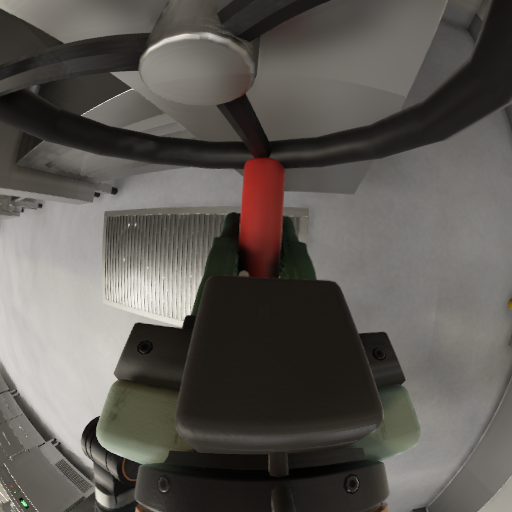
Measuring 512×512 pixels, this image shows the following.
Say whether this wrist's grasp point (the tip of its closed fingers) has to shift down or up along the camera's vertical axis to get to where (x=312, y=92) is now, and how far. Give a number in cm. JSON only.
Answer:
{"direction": "up", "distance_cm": 8.4}

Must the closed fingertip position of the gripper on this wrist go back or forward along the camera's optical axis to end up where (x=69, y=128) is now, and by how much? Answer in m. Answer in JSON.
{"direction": "back", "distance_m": 0.095}

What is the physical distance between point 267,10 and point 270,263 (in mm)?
108

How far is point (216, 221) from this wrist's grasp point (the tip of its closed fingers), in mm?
439

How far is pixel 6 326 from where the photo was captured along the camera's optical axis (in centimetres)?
132.2

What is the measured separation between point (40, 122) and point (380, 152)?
0.493ft

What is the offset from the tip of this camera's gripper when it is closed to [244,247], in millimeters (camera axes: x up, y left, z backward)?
(-18, 8, 44)

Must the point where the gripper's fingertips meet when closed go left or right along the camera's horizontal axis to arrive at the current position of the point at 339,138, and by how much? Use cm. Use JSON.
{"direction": "right", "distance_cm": 3.8}

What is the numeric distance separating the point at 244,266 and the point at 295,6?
112 millimetres

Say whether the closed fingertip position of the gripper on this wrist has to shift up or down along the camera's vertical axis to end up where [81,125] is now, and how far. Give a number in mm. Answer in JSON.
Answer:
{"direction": "up", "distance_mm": 39}

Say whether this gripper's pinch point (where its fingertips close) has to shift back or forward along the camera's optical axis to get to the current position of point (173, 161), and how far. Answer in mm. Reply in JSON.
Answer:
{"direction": "back", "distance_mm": 47}

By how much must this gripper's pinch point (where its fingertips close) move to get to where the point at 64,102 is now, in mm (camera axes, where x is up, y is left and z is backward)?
(231, 319, -63)

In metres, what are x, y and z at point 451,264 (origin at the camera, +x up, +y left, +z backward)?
(-0.021, -0.479, -0.428)

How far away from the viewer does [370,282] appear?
490 mm

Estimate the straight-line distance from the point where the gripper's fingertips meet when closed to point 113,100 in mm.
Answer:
235

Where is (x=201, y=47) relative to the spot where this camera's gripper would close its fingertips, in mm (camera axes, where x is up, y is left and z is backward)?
(23, 14, 132)

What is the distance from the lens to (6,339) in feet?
4.542

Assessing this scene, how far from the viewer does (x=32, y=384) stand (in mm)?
1184

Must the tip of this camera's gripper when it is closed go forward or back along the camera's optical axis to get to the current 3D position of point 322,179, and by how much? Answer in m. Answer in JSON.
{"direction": "forward", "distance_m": 0.153}

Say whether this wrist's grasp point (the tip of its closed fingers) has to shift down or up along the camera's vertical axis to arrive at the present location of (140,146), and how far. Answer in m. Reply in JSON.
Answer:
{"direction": "up", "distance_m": 0.036}
